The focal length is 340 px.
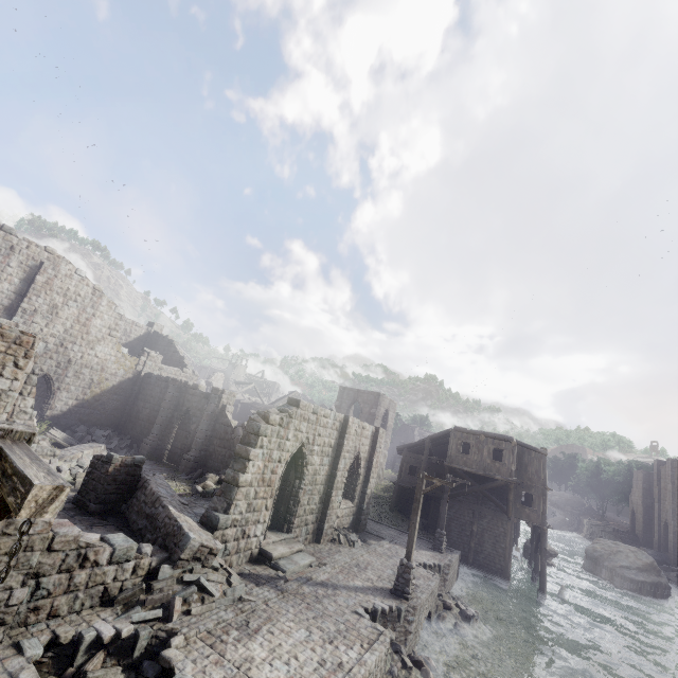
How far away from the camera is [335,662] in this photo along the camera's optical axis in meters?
8.67

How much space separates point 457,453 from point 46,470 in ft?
93.8

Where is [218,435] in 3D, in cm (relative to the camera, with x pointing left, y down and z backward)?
(822, 663, -2319)

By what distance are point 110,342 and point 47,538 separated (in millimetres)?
23018

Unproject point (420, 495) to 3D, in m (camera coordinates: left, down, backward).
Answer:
(-3.53, 6.81, -14.77)

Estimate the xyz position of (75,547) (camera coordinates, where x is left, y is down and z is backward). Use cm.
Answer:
(619, 490, -798)

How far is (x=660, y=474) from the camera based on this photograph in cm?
4859

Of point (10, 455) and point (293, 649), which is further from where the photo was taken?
point (293, 649)

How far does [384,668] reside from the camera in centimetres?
974

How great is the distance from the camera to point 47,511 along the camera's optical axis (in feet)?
6.65

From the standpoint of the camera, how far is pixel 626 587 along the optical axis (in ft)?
108

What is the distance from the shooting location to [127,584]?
9102mm

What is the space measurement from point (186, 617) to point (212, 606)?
2.48 feet

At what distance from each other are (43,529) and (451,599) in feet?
63.6

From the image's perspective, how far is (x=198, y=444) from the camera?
23.0 m

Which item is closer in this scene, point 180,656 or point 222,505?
point 180,656

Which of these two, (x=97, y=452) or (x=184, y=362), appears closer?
(x=97, y=452)

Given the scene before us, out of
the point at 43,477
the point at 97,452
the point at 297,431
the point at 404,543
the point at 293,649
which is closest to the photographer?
the point at 43,477

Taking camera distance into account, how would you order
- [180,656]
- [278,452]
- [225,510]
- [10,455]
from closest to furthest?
[10,455], [180,656], [225,510], [278,452]

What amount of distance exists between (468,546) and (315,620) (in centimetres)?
2065

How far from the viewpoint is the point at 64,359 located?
24.3 m

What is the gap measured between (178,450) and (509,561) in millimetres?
25581

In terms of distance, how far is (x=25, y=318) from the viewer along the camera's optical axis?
2194cm
